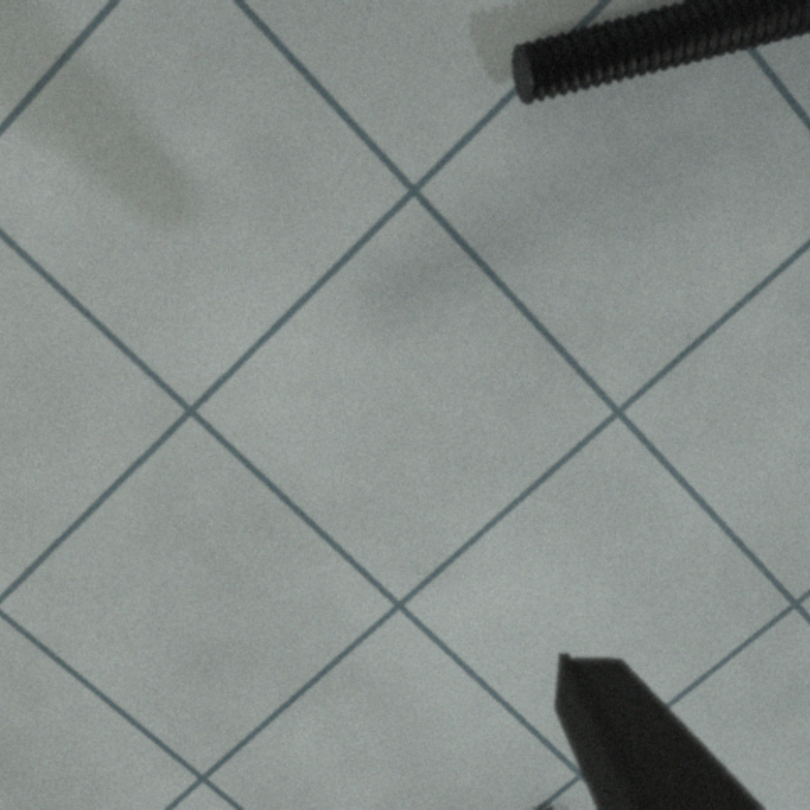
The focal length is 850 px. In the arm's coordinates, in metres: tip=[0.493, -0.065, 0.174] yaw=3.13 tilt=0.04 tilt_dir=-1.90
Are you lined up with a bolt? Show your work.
Bolt: at (669, 41)
Spot straight below the gripper: (257, 452)
Error right in the picture: about 0.067 m
Error up in the picture: about 0.072 m
Picture right, in the arm's axes = (cos(yaw), sin(yaw)) = (cos(3.13), sin(3.13)) = (-1.000, 0.012)
Picture up, in the arm's axes = (-sin(yaw), cos(yaw)) = (-0.012, -1.000)
Move = error right * picture right + error up * picture up = 0.067 * (-1.000, 0.012) + 0.072 * (-0.012, -1.000) = (-0.068, -0.071) m
Goal = tip + move = (0.493, -0.065) + (-0.068, -0.071) = (0.425, -0.136) m
Distance to move = sqrt((-0.068)^2 + (-0.071)^2) = 0.098 m
Lined up (within 0.02 m)? 0.098 >= 0.02, so no
